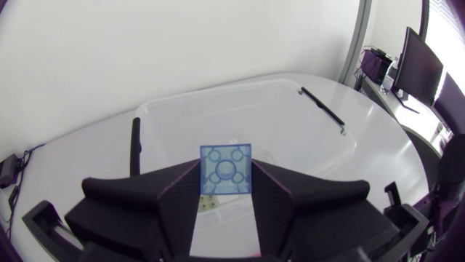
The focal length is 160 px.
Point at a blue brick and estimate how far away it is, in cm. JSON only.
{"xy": [227, 169], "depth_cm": 10.0}
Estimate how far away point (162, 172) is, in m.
0.07
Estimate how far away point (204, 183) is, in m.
0.10
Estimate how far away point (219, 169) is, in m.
0.10
